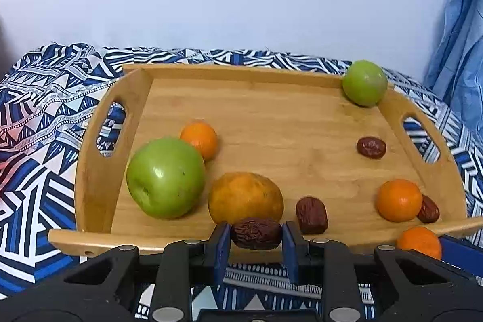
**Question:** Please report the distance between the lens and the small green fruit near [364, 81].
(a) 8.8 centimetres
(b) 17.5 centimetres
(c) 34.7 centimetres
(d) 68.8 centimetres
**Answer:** (c)

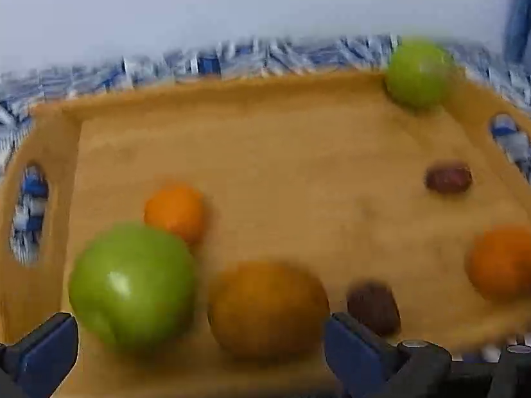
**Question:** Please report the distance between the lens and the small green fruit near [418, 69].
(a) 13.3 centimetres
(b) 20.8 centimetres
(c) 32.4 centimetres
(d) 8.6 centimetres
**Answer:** (c)

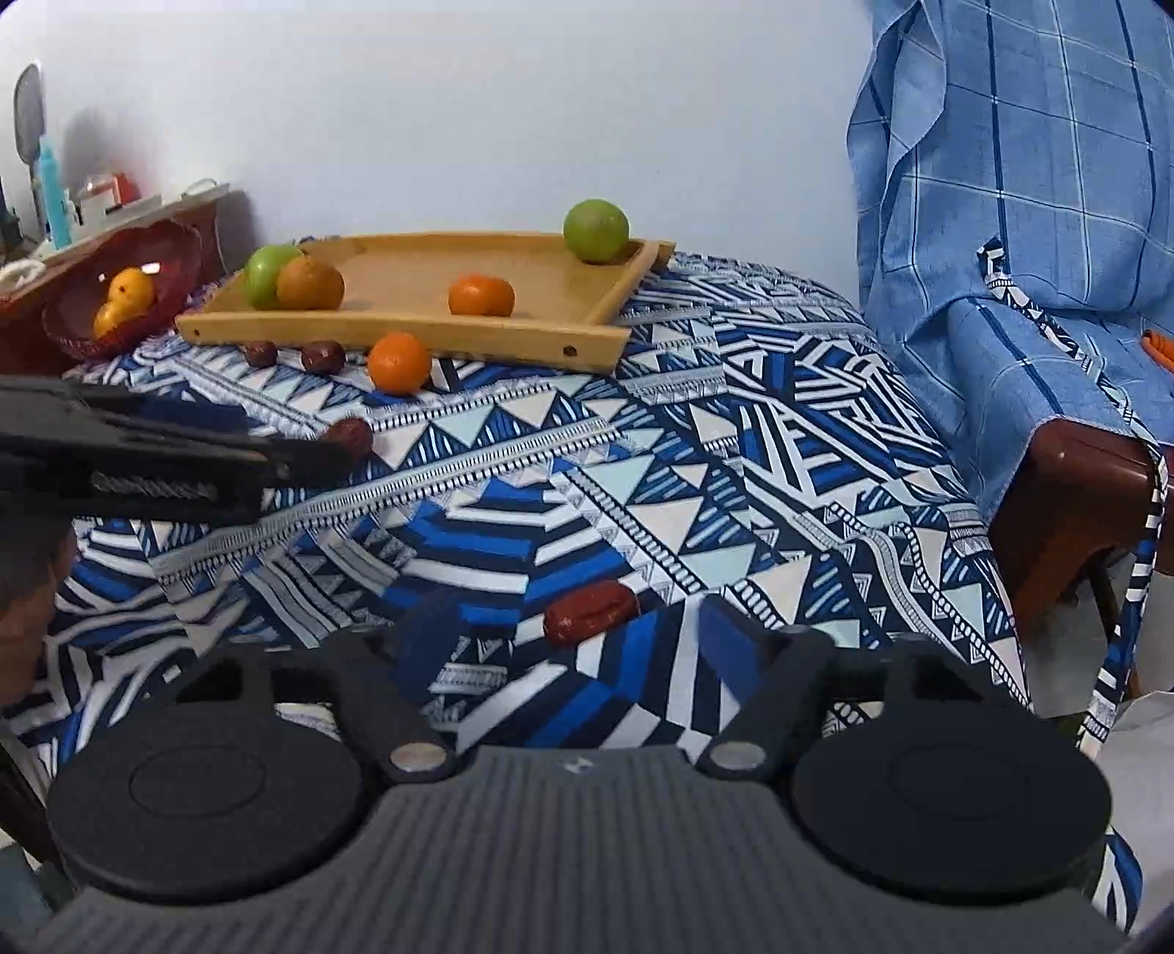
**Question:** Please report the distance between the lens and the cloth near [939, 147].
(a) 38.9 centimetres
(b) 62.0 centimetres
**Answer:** (a)

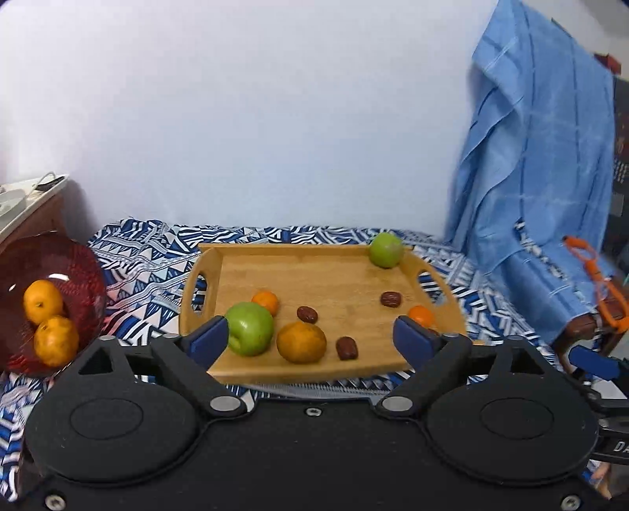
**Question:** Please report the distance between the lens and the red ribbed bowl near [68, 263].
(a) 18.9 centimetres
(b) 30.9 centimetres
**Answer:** (b)

